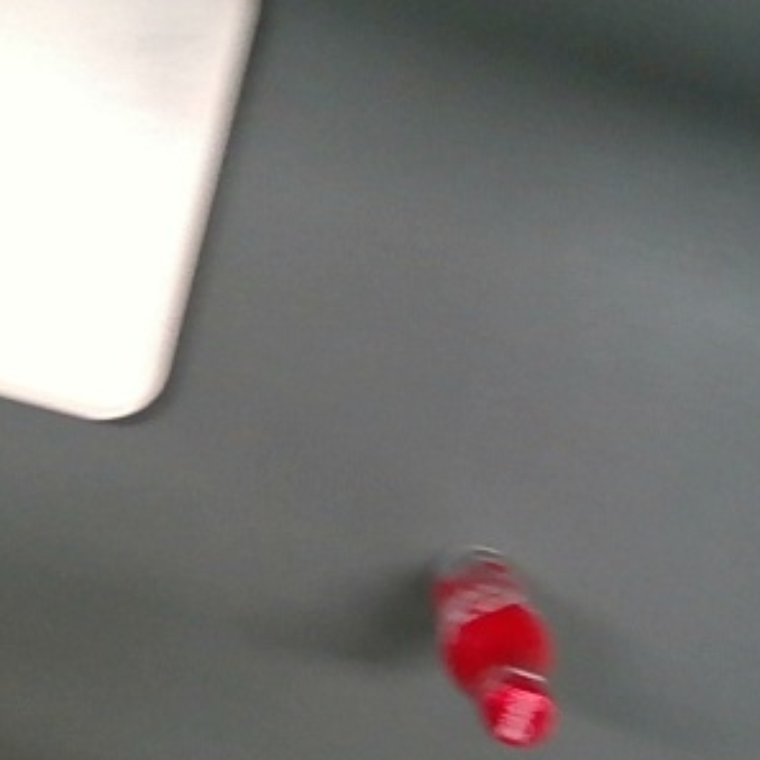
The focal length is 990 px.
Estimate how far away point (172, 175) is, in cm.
55.2
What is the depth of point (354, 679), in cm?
60.1
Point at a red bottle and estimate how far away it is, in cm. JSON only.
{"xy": [492, 630], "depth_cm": 46.2}
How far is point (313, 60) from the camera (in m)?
0.542
